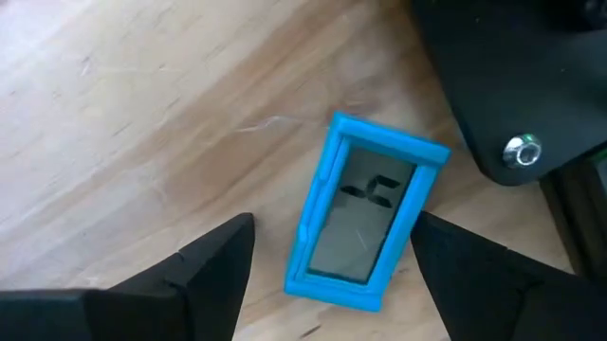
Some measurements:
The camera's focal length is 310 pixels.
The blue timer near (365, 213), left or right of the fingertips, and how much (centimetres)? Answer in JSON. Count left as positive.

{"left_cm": -0.9}

